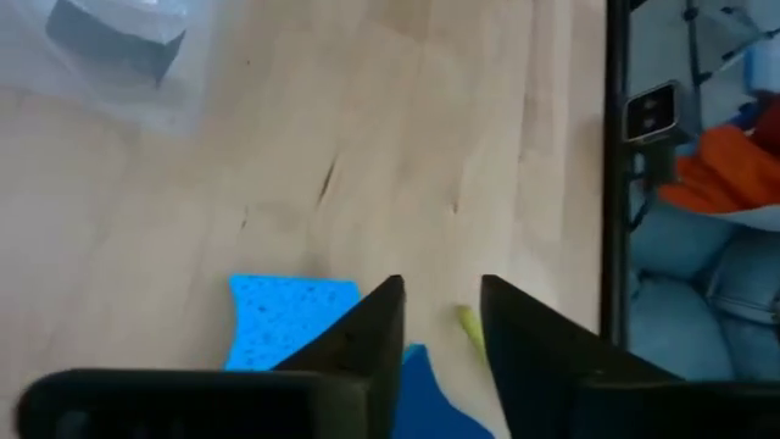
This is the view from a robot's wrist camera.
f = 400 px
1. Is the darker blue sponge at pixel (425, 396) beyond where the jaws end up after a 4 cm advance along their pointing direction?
Yep
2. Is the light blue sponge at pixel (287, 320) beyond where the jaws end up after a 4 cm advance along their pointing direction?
Yep
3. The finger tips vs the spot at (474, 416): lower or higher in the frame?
Higher
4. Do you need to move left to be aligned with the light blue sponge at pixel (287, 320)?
Yep
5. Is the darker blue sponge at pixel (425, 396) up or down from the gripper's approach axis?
Down
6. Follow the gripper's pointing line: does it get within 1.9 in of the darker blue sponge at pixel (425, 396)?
Nope
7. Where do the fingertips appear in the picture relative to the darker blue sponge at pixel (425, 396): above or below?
Above
